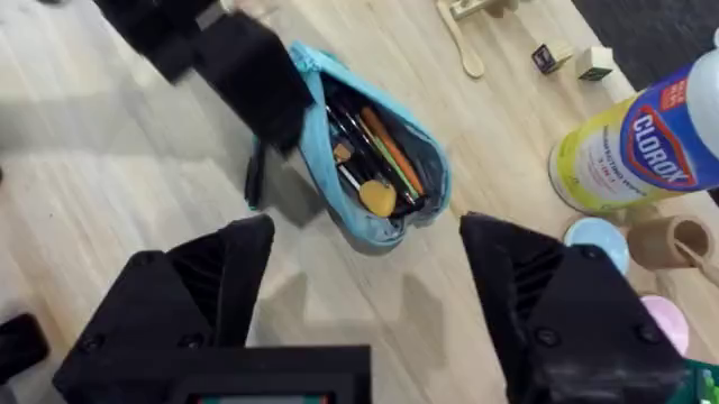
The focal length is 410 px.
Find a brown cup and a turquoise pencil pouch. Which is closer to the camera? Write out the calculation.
Brown cup: at (655, 253), depth ≈ 46.4 cm
Turquoise pencil pouch: at (378, 230), depth ≈ 39.1 cm
Compare the depths: 39.1 < 46.4
Closer: turquoise pencil pouch
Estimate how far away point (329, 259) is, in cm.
43.6
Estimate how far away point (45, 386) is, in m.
0.372
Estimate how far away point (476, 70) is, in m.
0.510
